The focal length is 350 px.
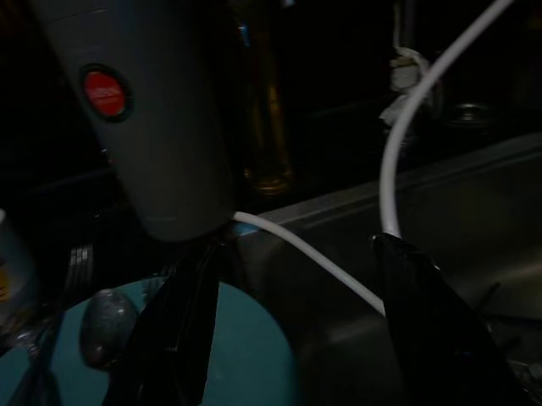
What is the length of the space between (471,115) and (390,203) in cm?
28.5

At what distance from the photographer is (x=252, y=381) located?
202 millimetres

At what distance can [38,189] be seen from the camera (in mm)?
412

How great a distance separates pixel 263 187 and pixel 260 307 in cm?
20.2

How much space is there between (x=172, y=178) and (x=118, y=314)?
12.4 centimetres

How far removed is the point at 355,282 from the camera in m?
0.357

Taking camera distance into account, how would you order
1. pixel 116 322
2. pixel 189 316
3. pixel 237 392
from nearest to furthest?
pixel 189 316, pixel 237 392, pixel 116 322

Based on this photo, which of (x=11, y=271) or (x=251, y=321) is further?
(x=11, y=271)

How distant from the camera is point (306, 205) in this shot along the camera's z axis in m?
0.402

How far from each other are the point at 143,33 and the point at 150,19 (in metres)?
0.011

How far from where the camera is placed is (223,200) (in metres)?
0.359

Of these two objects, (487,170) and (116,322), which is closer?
(116,322)

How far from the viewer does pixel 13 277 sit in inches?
11.66

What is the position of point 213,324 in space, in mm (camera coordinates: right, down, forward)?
(-16, 33, 90)

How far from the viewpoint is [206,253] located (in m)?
0.094

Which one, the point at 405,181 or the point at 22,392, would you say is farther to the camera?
the point at 405,181

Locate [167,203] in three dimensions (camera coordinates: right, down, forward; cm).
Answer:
(-10.2, 0.4, 32.9)

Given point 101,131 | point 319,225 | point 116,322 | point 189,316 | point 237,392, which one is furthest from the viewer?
point 319,225

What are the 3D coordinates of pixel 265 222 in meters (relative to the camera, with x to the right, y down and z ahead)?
(-0.010, 0.026, 0.377)

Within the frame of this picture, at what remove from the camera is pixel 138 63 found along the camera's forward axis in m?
0.260

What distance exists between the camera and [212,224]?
0.357 meters

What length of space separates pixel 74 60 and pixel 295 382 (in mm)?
270

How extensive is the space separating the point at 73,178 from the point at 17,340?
217 millimetres
